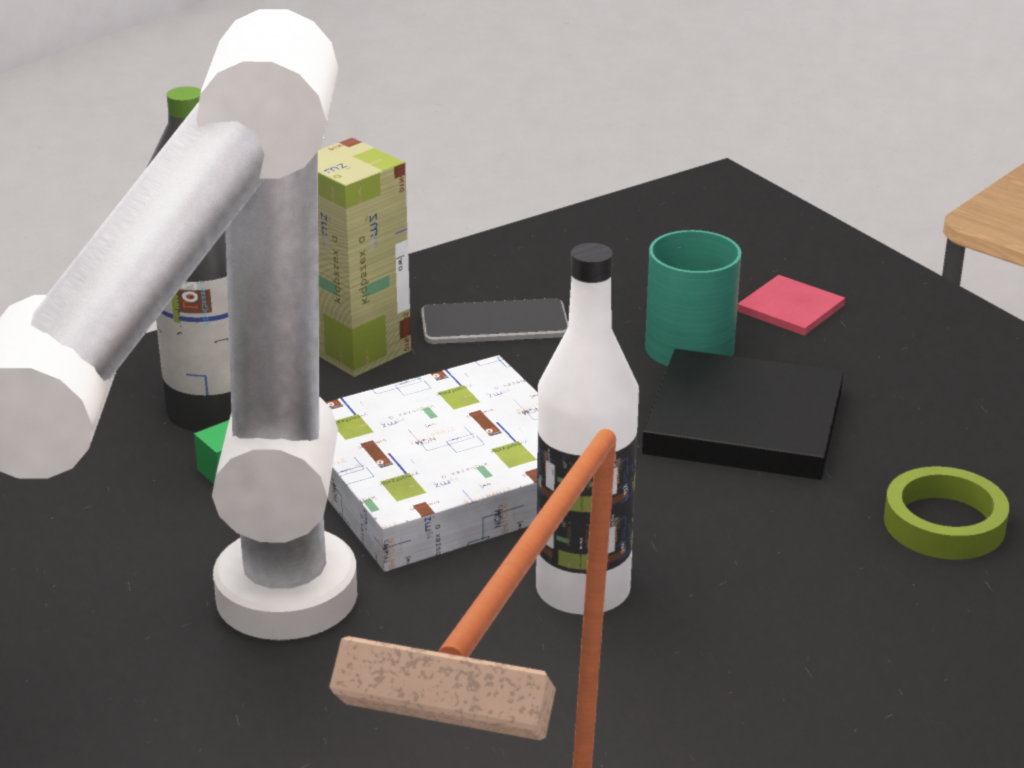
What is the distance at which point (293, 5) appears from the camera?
4.811 metres

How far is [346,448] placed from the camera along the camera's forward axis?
5.313 ft

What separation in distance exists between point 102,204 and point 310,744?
8.657 feet

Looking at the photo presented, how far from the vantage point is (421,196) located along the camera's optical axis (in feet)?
12.713

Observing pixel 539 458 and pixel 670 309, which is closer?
pixel 539 458

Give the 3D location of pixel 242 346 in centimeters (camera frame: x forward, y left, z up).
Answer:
(136.3, 19.3, 2.7)

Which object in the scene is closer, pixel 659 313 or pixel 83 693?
pixel 83 693

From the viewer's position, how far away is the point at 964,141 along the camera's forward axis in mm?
4109

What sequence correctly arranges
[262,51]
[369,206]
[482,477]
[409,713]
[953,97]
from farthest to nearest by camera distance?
1. [953,97]
2. [369,206]
3. [482,477]
4. [262,51]
5. [409,713]

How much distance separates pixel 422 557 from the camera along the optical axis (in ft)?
5.105

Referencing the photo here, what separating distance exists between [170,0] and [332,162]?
3.181 m

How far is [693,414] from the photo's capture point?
1.701 m

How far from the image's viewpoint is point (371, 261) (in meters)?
1.758

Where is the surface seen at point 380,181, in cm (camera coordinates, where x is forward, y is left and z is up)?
(172.7, 11.9, 18.4)

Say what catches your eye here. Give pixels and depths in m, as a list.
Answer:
- mug [692, 296]: 1.773 m

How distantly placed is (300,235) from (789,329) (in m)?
0.703

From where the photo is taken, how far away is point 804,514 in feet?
5.294

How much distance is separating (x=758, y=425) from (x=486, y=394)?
24.3cm
